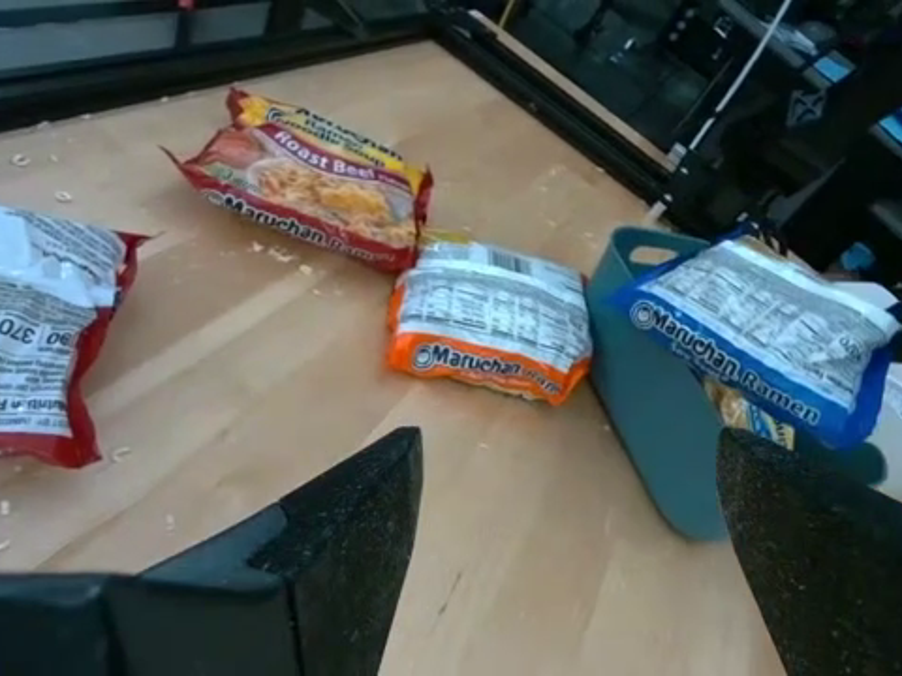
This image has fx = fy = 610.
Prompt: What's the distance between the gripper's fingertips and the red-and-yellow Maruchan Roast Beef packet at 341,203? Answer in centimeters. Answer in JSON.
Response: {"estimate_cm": 28.3}

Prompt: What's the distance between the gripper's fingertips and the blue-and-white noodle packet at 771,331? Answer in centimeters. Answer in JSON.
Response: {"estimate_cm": 23.5}

